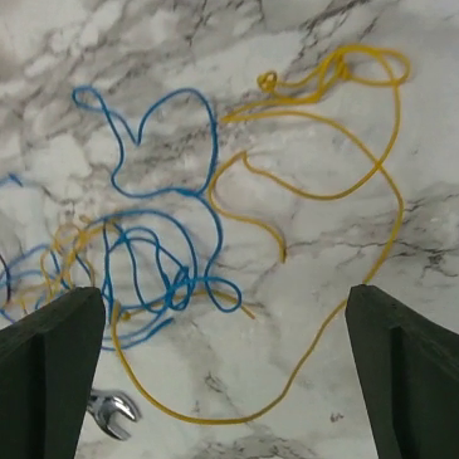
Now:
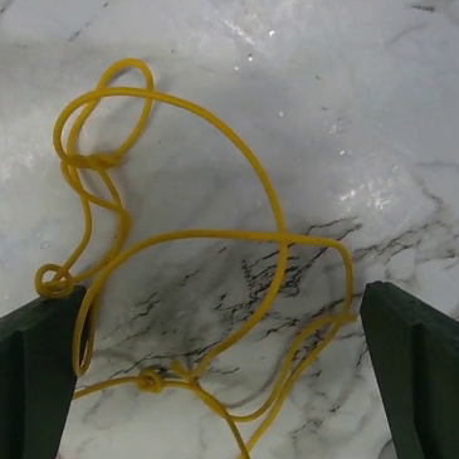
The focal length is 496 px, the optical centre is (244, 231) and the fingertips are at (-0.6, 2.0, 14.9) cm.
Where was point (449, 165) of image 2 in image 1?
out of view
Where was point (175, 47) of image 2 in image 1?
out of view
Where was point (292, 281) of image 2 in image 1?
out of view
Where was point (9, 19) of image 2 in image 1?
out of view
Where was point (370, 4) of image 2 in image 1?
out of view
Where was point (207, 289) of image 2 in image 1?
out of view
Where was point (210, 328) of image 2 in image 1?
[449, 238]
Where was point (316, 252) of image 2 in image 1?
out of view
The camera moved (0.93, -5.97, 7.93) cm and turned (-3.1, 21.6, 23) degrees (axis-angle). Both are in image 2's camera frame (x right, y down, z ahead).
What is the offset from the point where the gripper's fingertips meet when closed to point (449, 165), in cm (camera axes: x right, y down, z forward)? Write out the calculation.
In image 1: out of view, so can't triangulate
Depth by eye ≈ 15.2 cm
Right of the camera = (x − centre x) × depth ÷ focal length = (449 − 244) × 15.2 ÷ 496 = 6.3 cm
Down from the camera = (y − centre y) × depth ÷ focal length = (165 − 231) × 15.2 ÷ 496 = -2.0 cm
Offset = (right, down, depth) − fingertips = (6.3, -2.0, 15.2) − (-0.6, 2.0, 14.9) = (6.9, -4.0, 0.3) cm
Between the fingers? no
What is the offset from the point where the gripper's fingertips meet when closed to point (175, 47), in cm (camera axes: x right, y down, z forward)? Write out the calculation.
In image 1: out of view, so can't triangulate
Depth by eye ≈ 13.8 cm
Right of the camera = (x − centre x) × depth ÷ focal length = (175 − 244) × 13.8 ÷ 496 = -1.9 cm
Down from the camera = (y − centre y) × depth ÷ focal length = (47 − 231) × 13.8 ÷ 496 = -5.1 cm
Offset = (right, down, depth) − fingertips = (-1.9, -5.1, 13.8) − (-0.6, 2.0, 14.9) = (-1.3, -7.1, -1.1) cm
Between the fingers? no
